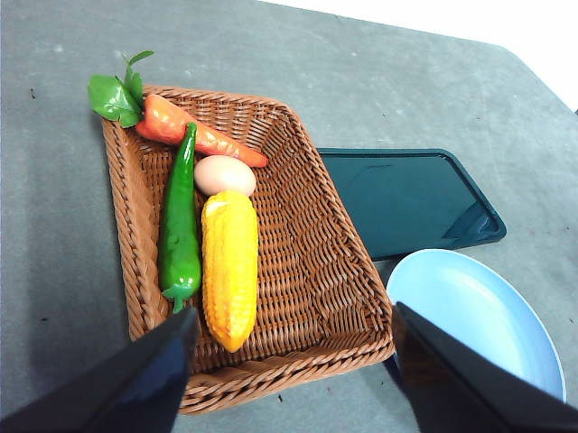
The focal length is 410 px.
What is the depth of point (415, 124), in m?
0.67
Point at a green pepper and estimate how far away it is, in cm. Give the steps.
Position in the image: (179, 254)
Edge pixels: (162, 217), (195, 217)
Apparent size = 195 - 162 = 33 px
Physical size ≈ 2.7 cm
Depth = focal length · physical size / apparent size = 410 · 2.7 / 33 = 33.5 cm
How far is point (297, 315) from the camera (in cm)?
36.7
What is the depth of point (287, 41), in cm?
69.3
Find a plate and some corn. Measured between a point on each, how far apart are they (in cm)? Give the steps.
Plate: at (446, 286), depth ≈ 46.6 cm
Corn: at (229, 216), depth ≈ 34.5 cm
Difference across the image ≈ 24.0 cm
Depth difference = 46.6 - 34.5 = 12.1 cm
Total distance = √(difference across the image² + depth difference²) = √(24.0² + 12.1²) = 26.9 cm
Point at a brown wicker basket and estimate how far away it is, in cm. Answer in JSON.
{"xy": [323, 308], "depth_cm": 37.3}
